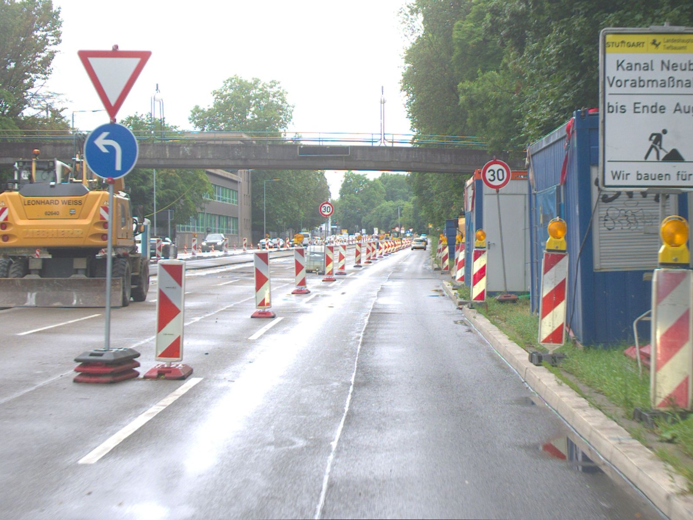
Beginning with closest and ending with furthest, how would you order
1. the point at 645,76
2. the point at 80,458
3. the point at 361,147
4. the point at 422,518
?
the point at 422,518 → the point at 80,458 → the point at 645,76 → the point at 361,147

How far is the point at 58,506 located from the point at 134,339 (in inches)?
513

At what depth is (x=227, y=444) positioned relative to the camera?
437 inches

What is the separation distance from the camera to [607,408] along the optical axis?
12.1 meters

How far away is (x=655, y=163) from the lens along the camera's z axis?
1465cm

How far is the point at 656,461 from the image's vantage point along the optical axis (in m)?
9.40

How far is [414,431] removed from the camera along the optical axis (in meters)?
11.8

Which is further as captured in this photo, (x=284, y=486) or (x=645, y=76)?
(x=645, y=76)

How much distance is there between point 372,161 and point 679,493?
6278 centimetres

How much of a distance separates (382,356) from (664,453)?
30.2 ft

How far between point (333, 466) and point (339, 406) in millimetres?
3486

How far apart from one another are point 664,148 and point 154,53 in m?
5.33

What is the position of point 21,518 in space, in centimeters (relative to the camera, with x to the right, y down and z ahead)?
(-178, 140, 814)

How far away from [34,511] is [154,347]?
453 inches

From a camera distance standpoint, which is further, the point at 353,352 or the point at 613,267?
the point at 353,352

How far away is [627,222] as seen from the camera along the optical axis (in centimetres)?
1710

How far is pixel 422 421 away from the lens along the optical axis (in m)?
12.5

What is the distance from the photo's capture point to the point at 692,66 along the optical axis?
1461 centimetres

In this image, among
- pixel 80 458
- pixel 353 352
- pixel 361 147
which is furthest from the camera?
pixel 361 147

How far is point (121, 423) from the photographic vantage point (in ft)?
40.3

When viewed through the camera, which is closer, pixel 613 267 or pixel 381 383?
pixel 381 383

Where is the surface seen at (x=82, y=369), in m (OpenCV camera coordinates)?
(-2.97, 1.23, 16.77)

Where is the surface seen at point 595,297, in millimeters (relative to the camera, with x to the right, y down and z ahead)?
(2878, 423, 17093)
